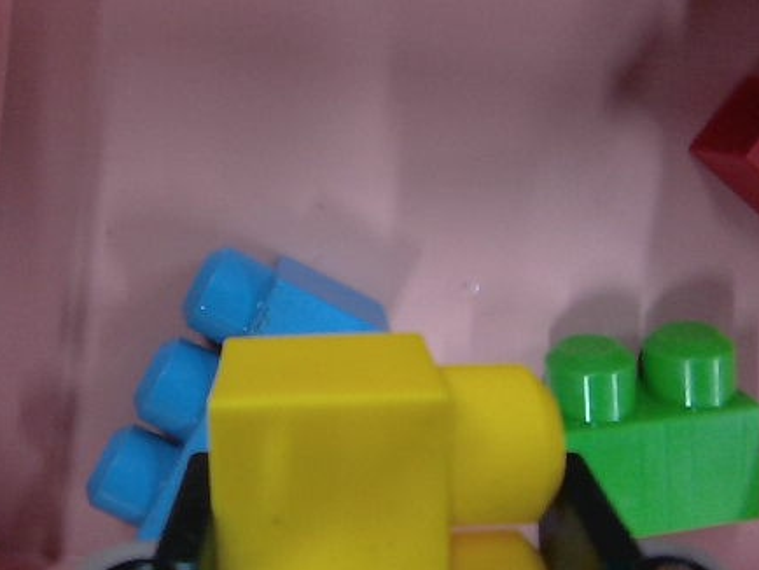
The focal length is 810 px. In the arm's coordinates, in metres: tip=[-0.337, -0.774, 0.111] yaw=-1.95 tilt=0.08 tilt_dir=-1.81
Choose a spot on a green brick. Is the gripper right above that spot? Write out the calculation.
Green brick: pixel (667, 432)
Spot straight below the gripper: (394, 486)
Offset right in the picture ≈ 0.091 m
Offset up in the picture ≈ -0.024 m (measured parallel to the ground, though from here the point appears above the landing spot)
Picture right, in the arm's axes = (cos(yaw), sin(yaw)) = (cos(-1.95), sin(-1.95)) = (-0.370, -0.929)
Picture up, in the arm's axes = (-sin(yaw), cos(yaw)) = (0.929, -0.370)
Move = offset right × picture right + offset up × picture up = 0.091 × (-0.370, -0.929) + (-0.024) × (0.929, -0.370) = (-0.056, -0.076) m
New position = tip + move = (-0.337, -0.774) + (-0.056, -0.076) = (-0.393, -0.850) m
Distance to move = √((-0.056)² + (-0.076)²) = 0.094 m
Lined up (within 0.02 m)? 0.094 ≥ 0.02, so no
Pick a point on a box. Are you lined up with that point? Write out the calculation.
Box: pixel (406, 34)
Spot straight below the gripper: (394, 486)
Offset right in the picture ≈ 0.020 m
Offset up in the picture ≈ 0.097 m
Picture right, in the arm's axes = (cos(yaw), sin(yaw)) = (cos(-1.95), sin(-1.95)) = (-0.370, -0.929)
Picture up, in the arm's axes = (-sin(yaw), cos(yaw)) = (0.929, -0.370)
Move = offset right × picture right + offset up × picture up = 0.020 × (-0.370, -0.929) + 0.097 × (0.929, -0.370) = (0.083, -0.054) m
New position = tip + move = (-0.337, -0.774) + (0.083, -0.054) = (-0.254, -0.828) m
Distance to move = √(0.083² + (-0.054)²) = 0.099 m
Lined up (within 0.02 m)? 0.099 ≥ 0.02, so no
